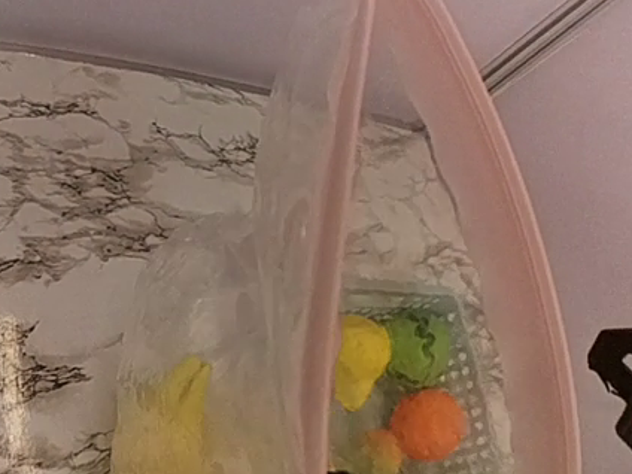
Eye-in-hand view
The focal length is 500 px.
Next: the point at x=119, y=210 or the point at x=23, y=233, which is closer to the camera? the point at x=23, y=233
I want to know how far the point at x=614, y=152 is from the camera. 598 millimeters
Estimate depth: the point at x=79, y=453. 312 millimeters
Let me know the depth of the point at x=492, y=14. 612 millimeters
